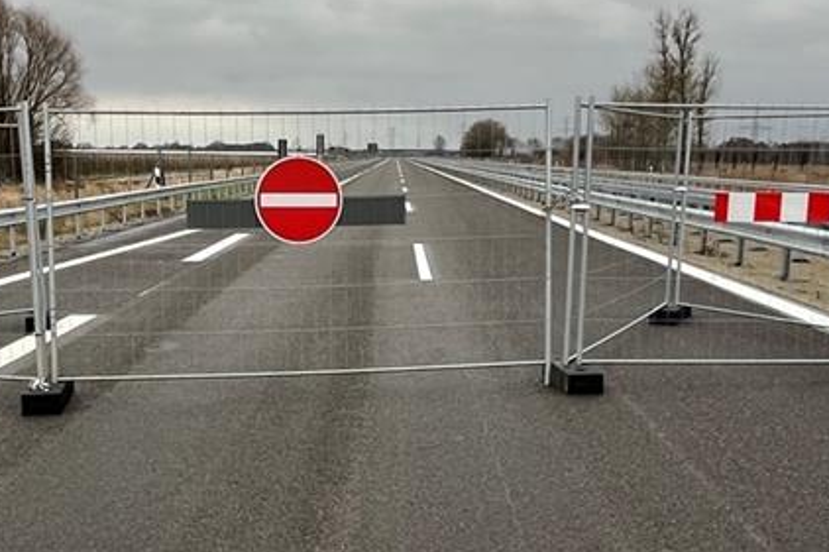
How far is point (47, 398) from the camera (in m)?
6.875
